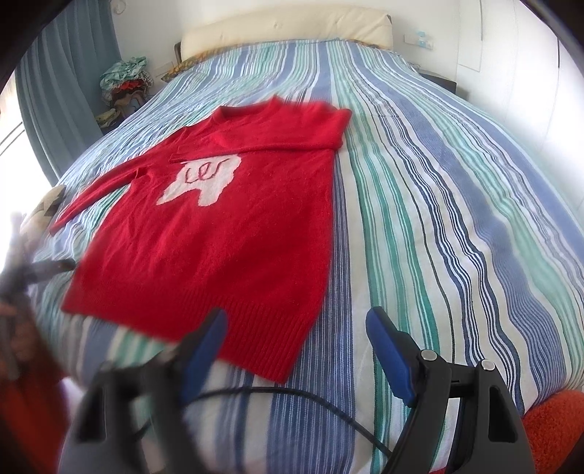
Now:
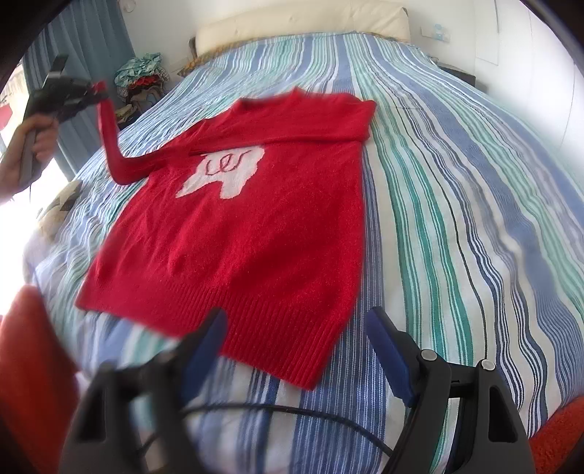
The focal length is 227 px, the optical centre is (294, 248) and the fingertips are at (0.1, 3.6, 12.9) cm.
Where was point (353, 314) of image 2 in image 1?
[321, 312]
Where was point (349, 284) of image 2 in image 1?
[317, 284]
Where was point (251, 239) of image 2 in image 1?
[226, 243]
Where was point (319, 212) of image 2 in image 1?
[290, 218]
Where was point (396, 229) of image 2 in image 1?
[363, 233]
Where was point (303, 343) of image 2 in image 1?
[275, 339]
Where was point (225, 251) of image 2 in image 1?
[202, 256]
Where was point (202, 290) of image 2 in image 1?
[181, 292]
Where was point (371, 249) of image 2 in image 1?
[339, 252]
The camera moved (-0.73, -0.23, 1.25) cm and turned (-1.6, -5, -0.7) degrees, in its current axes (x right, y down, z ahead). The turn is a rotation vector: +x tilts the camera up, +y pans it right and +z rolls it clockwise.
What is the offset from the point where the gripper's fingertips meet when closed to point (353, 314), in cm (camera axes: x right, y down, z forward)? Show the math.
Match in image 1: (321, 312)
Lens distortion: too large to triangulate
Estimated depth ≈ 14.8 cm
Right of the camera ≈ 4.1 cm
Down from the camera ≈ 4.5 cm
From the fingertips = (right, down, depth) - fingertips = (4.1, 4.5, 14.8) - (0.1, 3.6, 12.9) = (4.0, 0.9, 1.9) cm
Between the fingers? no
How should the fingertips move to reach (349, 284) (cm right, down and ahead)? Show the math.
Match in image 1: (317, 284)
Lens distortion: too large to triangulate
Estimated depth ≈ 15.8 cm
Right of the camera = (x - centre x) × depth / focal length = (349 - 294) × 15.8 / 227 = 3.8 cm
Down from the camera = (y - centre y) × depth / focal length = (284 - 248) × 15.8 / 227 = 2.5 cm
From the fingertips = (right, down, depth) - fingertips = (3.8, 2.5, 15.8) - (0.1, 3.6, 12.9) = (3.7, -1.1, 2.9) cm
Between the fingers? no
